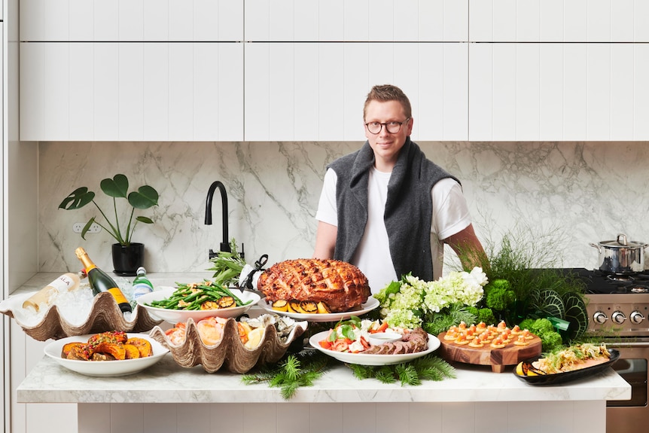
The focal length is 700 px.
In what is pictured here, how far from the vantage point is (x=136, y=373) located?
5.04 feet

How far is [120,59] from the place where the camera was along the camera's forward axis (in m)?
3.12

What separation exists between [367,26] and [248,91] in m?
0.61

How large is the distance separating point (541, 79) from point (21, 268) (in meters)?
2.54

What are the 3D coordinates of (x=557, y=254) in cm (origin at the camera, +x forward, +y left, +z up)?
(344, -115, -19)

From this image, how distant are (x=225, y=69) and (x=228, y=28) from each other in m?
0.19

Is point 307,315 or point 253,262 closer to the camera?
point 307,315

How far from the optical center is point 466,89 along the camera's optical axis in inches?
125

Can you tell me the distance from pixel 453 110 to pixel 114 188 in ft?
5.32

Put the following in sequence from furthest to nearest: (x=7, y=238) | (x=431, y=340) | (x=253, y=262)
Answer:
(x=253, y=262)
(x=7, y=238)
(x=431, y=340)

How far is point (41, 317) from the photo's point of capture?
5.47 feet

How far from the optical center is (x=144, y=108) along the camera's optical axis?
10.3 feet

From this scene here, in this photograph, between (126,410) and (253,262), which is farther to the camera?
(253,262)

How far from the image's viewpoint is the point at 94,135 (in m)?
3.16

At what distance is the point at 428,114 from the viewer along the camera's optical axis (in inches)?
125

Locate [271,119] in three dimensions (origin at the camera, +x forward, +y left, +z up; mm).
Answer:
(3166, 241, 441)

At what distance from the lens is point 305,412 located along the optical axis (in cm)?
164

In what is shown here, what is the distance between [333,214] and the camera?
2.66 metres

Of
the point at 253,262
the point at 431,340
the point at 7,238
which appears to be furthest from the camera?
the point at 253,262

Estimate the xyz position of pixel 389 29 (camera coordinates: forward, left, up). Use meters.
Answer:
(3.15, -0.29, 0.84)

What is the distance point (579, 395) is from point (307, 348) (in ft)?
2.04

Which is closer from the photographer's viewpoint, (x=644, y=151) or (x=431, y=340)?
(x=431, y=340)

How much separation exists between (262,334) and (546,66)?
2235mm
